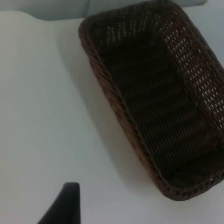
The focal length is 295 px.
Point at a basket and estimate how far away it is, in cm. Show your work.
Position in the image: (163, 96)
Endpoints: (117, 120), (220, 64)
Size in the image = √((220 - 117)² + (120 - 64)²) = 117 px
Physical size ≈ 19.0 cm
Depth = focal length × physical size / size in the image = 295 × 19.0 / 117 = 47.9 cm
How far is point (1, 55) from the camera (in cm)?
45.9
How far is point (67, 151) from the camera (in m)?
0.42
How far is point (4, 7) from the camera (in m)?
0.48
